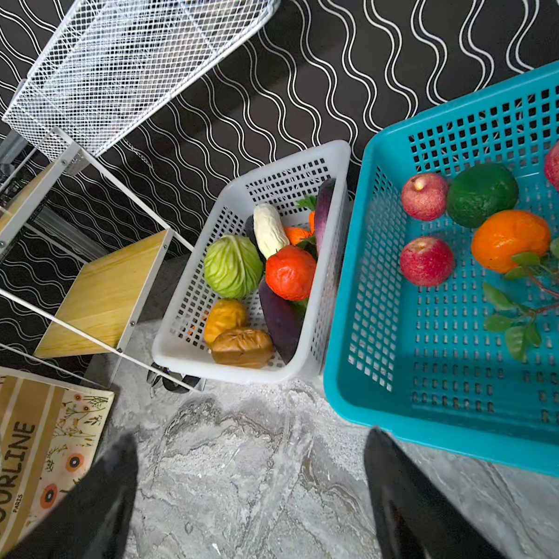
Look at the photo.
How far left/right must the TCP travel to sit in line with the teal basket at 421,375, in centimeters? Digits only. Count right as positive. 18.2
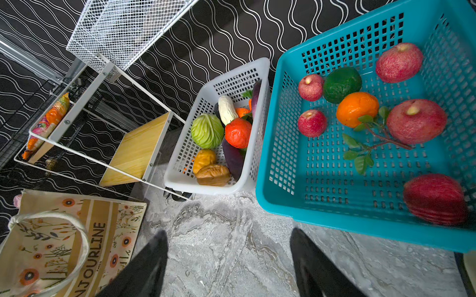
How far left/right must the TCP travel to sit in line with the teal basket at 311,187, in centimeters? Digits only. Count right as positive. 16.1
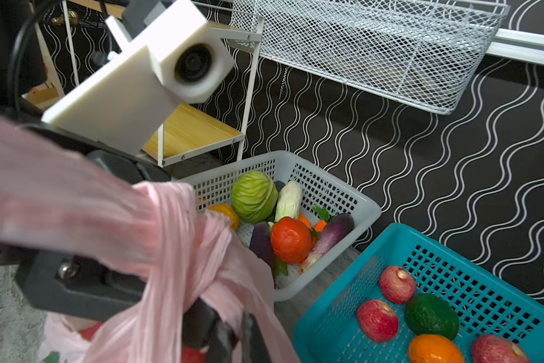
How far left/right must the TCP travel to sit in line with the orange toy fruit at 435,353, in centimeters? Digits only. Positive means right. 26.3
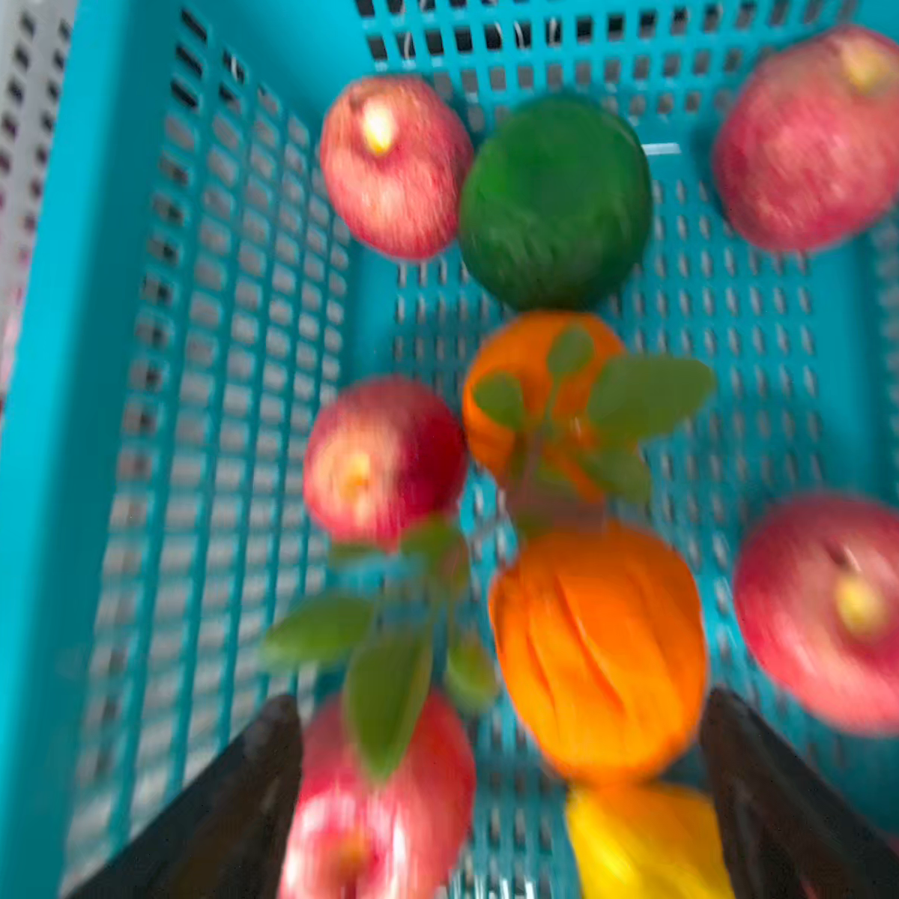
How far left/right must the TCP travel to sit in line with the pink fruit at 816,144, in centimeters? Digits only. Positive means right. 9.8
